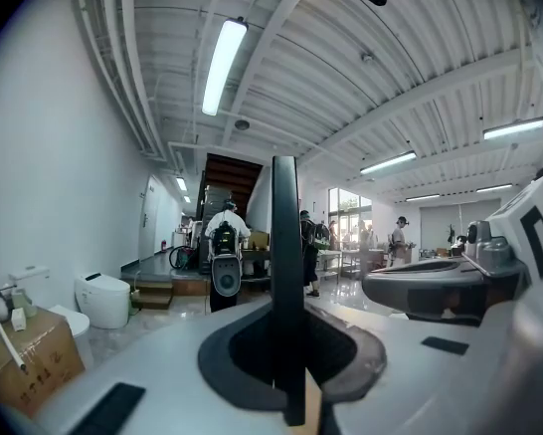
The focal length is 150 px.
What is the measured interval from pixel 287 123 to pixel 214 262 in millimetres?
2204

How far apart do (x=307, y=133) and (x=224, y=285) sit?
255.2cm

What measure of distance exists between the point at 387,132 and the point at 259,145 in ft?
7.457

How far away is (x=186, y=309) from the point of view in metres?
1.682

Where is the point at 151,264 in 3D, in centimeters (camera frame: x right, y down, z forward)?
(-259.0, 96.5, 270.1)

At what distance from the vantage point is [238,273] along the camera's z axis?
62.73 inches

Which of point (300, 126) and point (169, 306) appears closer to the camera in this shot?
point (169, 306)

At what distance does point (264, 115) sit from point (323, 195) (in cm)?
311.1

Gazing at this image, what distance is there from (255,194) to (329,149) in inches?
82.94

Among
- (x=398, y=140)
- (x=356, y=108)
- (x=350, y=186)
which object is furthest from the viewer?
(x=350, y=186)

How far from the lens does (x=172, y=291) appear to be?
6.337 ft

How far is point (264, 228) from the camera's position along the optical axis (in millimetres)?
3117

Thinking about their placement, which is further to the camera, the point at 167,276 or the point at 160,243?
the point at 160,243

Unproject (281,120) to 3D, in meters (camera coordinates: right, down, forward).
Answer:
(0.140, -1.475, 2.080)

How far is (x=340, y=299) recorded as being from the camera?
2240mm

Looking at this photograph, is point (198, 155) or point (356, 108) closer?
point (356, 108)

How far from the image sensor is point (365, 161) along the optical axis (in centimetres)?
284.6

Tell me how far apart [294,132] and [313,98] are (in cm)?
77.2

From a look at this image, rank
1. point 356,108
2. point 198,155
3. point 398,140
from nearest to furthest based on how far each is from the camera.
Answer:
point 356,108 < point 398,140 < point 198,155

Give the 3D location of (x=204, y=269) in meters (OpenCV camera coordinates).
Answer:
(-1.202, 0.906, 2.480)

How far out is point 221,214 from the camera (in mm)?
1741

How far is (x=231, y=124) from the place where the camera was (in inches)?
78.71

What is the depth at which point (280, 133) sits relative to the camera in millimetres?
2415
